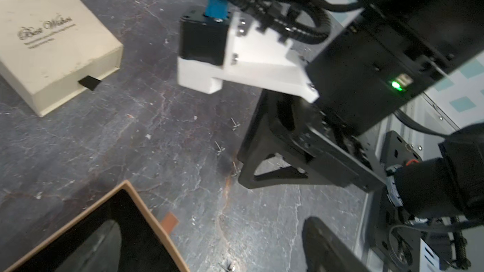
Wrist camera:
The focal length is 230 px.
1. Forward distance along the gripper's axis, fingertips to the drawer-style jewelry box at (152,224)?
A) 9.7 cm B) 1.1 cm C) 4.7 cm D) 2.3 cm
C
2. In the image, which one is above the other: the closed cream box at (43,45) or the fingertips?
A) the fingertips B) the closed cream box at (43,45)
B
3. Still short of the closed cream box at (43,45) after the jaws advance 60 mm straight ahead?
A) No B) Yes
B
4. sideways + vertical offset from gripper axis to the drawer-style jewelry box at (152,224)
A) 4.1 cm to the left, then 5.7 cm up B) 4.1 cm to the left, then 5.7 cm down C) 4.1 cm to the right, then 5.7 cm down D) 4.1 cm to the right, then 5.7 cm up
B
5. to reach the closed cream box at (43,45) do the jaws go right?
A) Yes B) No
B
